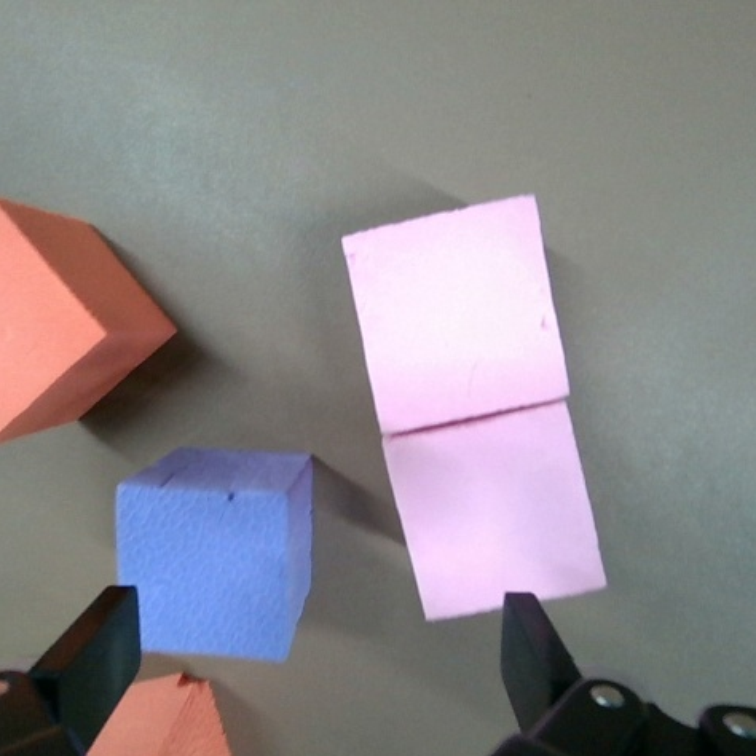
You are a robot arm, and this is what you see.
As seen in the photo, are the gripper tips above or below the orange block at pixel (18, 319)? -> The gripper tips appear below the orange block at pixel (18, 319) in the photo.
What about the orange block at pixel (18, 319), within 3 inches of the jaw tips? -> No.
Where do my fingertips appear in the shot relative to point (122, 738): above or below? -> In the shot, the fingertips are above point (122, 738).
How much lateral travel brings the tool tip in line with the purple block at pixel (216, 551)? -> Looks like 1.5 inches left.
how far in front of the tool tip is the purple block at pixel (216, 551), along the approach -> 1.7 inches.
